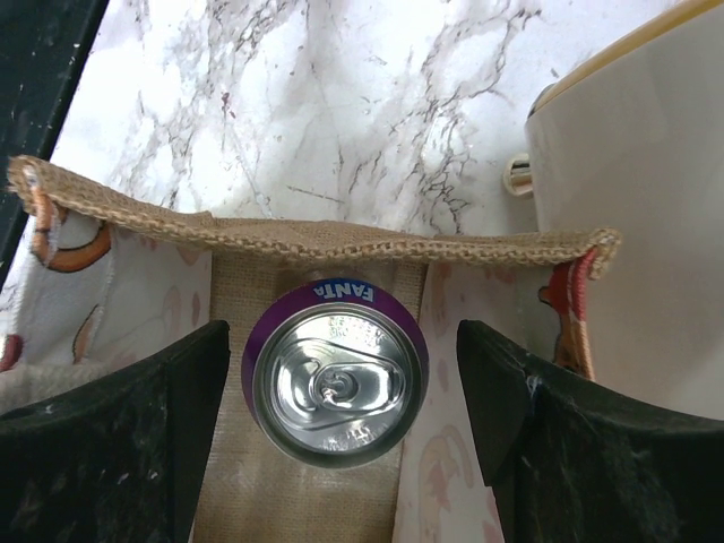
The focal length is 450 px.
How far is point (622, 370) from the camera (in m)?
0.129
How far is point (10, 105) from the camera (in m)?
0.232
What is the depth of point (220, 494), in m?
0.247
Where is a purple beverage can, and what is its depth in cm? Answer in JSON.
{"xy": [335, 370], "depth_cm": 13.7}
